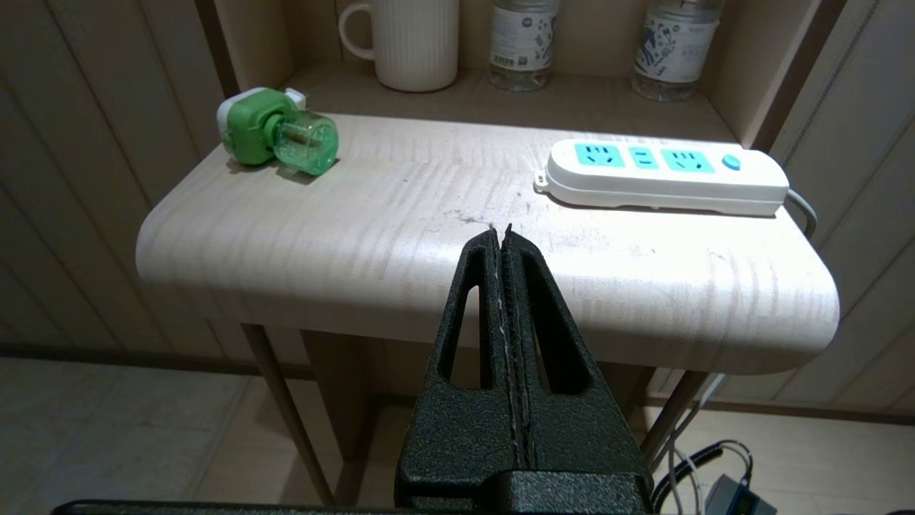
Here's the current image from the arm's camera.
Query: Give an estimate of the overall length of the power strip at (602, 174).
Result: approx. 17.0 centimeters
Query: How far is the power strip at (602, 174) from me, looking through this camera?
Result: approx. 33.0 centimeters
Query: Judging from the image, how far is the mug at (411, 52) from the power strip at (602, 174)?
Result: approx. 25.7 centimeters
